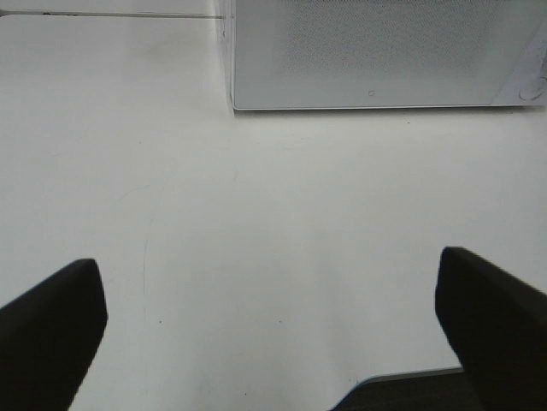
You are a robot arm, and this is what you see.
(1) is the surface at (174, 236) behind the surface at (379, 50) depth-wise
Solution: no
(2) Give the 3D distance separating the surface at (477, 330) and the surface at (174, 236). No need to be exact.
Solution: 35 cm
(3) Estimate depth: the surface at (361, 258). No need to be exact.
Solution: 43 cm
(4) Find the distance between the surface at (154, 365) and the camera. No need to be exact.
Solution: 34 cm
(5) Is the surface at (477, 330) less than 4 cm away from where the picture was taken?
Solution: no
(6) Which one is deeper in the image, the surface at (447, 386) or the surface at (76, 213)?
Solution: the surface at (76, 213)
(7) distance the surface at (361, 258) and the surface at (379, 50)
No need to be exact.
Solution: 25 cm
(8) Estimate the real-world distance between the surface at (76, 213) and the surface at (154, 365). No need to be exact.
Solution: 18 cm
